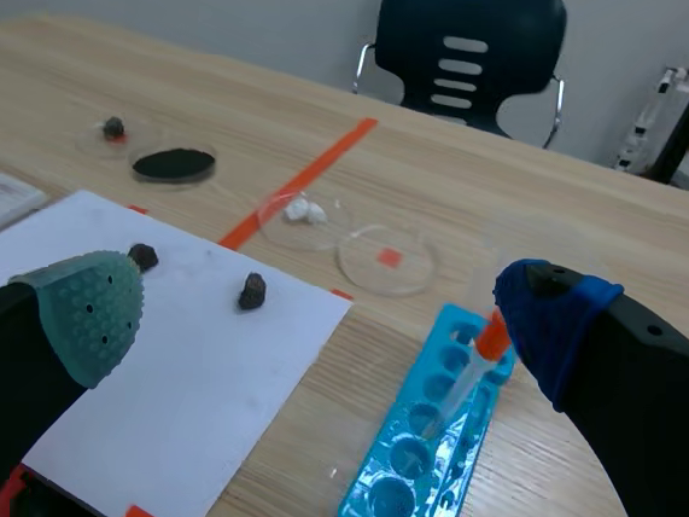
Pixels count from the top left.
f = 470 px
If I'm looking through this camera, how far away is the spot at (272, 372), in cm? 32.8 centimeters.
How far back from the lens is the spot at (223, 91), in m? 0.670 meters.
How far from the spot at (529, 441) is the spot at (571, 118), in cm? 161.3 centimeters.
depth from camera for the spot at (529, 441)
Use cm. 30.2 centimeters.
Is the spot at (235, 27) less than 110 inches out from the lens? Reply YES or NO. YES.
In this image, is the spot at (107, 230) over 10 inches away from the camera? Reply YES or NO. YES.
